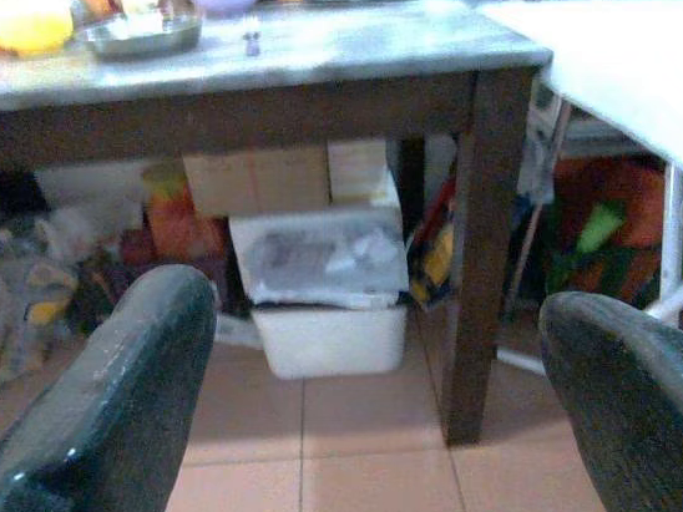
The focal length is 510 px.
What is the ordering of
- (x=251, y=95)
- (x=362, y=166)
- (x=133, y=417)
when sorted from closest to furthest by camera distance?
(x=133, y=417)
(x=251, y=95)
(x=362, y=166)

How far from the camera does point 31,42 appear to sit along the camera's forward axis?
638 millimetres

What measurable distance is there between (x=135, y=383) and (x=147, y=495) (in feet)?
0.057

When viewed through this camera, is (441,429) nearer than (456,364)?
No

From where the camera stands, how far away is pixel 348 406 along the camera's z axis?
1.005 m

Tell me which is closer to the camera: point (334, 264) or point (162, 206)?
point (334, 264)

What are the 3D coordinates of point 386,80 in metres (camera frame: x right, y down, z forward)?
(0.048, -0.188, 0.544)

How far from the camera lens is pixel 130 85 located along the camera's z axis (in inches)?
20.00

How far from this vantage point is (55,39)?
2.125 feet

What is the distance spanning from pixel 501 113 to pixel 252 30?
356 mm

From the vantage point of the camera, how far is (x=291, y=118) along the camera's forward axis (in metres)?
0.565

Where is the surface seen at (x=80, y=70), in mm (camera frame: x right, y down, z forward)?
(-289, -206, 565)

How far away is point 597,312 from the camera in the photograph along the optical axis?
3.43 inches

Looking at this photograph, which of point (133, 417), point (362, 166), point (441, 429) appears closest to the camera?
point (133, 417)

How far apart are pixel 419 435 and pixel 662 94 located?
73.3cm

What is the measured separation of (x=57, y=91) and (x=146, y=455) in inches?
21.44

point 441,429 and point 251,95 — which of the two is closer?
point 251,95

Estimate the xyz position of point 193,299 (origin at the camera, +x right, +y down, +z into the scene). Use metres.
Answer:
(-0.026, 0.008, 0.088)

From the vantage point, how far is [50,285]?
3.557 feet

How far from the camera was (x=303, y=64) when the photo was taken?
0.510m

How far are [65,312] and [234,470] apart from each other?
57.2cm

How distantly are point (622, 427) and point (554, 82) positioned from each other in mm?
528

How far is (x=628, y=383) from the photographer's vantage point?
0.075 m
